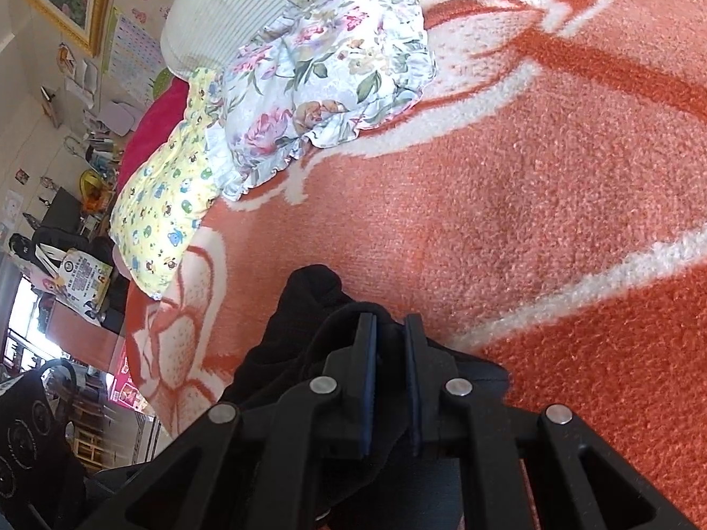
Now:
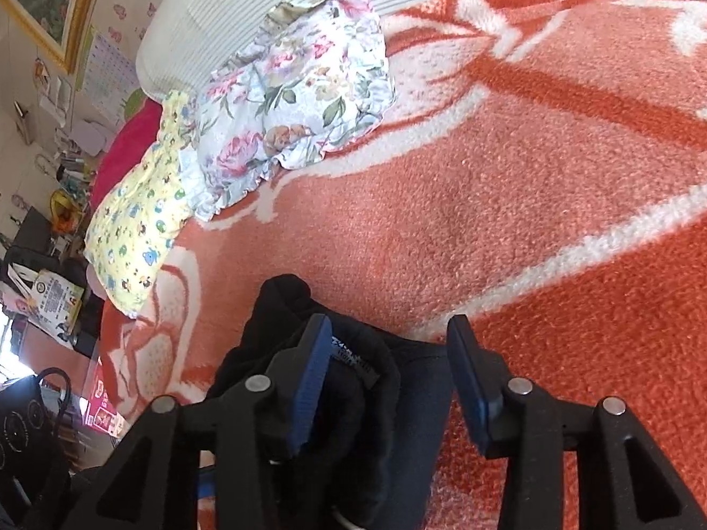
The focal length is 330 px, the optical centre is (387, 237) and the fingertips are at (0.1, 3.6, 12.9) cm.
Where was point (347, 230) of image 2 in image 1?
[382, 217]
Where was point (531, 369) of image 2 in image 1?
[587, 398]
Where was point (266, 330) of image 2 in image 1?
[292, 324]
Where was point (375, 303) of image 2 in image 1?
[412, 302]
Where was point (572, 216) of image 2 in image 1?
[641, 218]
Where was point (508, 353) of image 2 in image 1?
[562, 376]
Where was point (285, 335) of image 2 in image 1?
[312, 331]
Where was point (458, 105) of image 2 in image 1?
[506, 82]
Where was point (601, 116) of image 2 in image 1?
[668, 103]
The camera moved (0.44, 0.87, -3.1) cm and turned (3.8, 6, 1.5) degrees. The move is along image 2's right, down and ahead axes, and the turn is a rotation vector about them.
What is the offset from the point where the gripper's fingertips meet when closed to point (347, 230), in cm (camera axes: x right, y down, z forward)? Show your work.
Same point in image 1: (382, 217)
Lens distortion: small
With the camera's turn undone = (382, 217) rotated by (-3.8, -6, -1.5) degrees = (347, 239)
Disparity in y = 239 − 230 = 9 px, too small to triangulate
Estimated depth ≈ 31.2 cm
Right of the camera = (x − centre x) × depth ÷ focal length = (347 − 387) × 31.2 ÷ 330 = -3.8 cm
Down from the camera = (y − centre y) × depth ÷ focal length = (230 − 237) × 31.2 ÷ 330 = -0.7 cm
Offset = (right, down, depth) − fingertips = (-3.8, -0.7, 31.2) − (0.1, 3.6, 12.9) = (-3.9, -4.3, 18.3) cm
Would the fingertips close on that exact spot? no
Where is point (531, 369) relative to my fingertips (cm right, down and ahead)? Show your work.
Same point in image 1: (587, 398)
Lens distortion: too large to triangulate
Estimated depth ≈ 14.7 cm
Right of the camera ≈ 7.3 cm
Down from the camera ≈ 6.8 cm
Offset = (right, down, depth) − fingertips = (7.3, 6.8, 14.7) − (0.1, 3.6, 12.9) = (7.2, 3.2, 1.8) cm
Would the fingertips close on that exact spot? no
